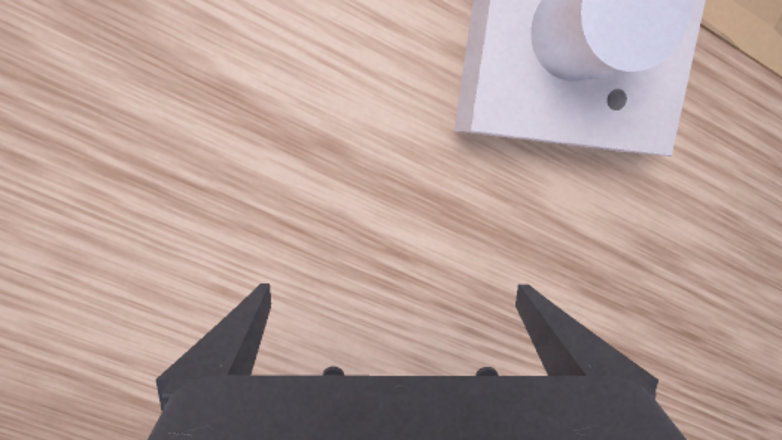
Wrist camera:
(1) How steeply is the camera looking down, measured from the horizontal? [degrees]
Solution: 75 deg.
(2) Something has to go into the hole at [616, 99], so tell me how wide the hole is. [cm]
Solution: 1.0 cm.
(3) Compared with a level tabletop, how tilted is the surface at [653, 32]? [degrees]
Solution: 0 deg.
